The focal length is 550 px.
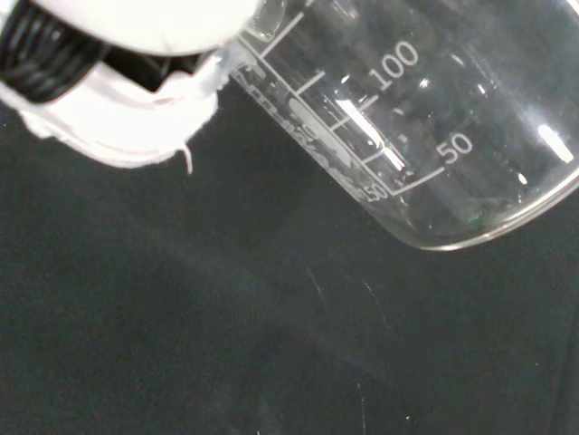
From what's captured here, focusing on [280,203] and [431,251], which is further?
[431,251]

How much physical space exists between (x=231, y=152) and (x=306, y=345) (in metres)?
0.102

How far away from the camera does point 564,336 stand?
398 mm

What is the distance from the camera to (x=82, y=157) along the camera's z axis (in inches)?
8.97

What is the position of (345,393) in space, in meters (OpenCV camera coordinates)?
(0.027, 0.090, 0.285)

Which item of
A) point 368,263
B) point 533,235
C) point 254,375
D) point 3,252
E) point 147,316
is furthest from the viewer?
point 533,235

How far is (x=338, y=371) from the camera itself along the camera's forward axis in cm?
28.5

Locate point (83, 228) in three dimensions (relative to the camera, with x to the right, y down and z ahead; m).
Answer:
(-0.084, 0.004, 0.224)

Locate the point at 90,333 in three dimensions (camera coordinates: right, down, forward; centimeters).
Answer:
(-8.0, 4.5, 22.0)

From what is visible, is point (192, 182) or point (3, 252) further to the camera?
point (192, 182)

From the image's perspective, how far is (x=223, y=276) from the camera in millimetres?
255

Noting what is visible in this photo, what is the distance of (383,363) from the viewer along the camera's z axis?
302 millimetres

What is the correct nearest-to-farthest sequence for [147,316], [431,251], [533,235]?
1. [147,316]
2. [431,251]
3. [533,235]

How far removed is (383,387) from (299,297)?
0.072 m

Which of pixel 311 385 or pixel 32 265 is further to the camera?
pixel 311 385

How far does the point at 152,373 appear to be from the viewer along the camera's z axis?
0.232 m

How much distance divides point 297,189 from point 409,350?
113 mm

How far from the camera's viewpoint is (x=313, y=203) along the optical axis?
0.290 metres

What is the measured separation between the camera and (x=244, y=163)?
0.885 ft

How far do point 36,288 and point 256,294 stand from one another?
9.6 centimetres

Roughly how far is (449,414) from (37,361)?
0.746 feet

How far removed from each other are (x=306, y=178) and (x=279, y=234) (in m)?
0.035

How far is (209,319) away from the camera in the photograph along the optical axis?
24.9 centimetres
